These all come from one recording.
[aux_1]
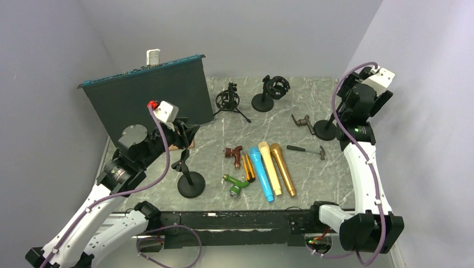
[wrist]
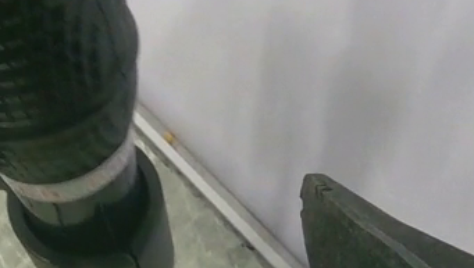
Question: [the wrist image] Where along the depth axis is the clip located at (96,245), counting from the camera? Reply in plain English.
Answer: 15.8 centimetres.

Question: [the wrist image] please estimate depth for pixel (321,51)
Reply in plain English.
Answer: Roughly 34.6 centimetres from the viewpoint.

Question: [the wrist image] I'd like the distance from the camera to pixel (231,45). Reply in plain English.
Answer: Maybe 41.6 centimetres.

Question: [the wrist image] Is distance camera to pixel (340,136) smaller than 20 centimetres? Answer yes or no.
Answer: No

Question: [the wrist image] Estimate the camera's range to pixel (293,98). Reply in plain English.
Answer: Depth: 39.4 centimetres.

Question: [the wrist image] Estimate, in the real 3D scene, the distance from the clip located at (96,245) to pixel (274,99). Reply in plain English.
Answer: I'd say 26.8 centimetres.

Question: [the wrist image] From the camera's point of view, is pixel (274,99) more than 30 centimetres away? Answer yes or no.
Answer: Yes

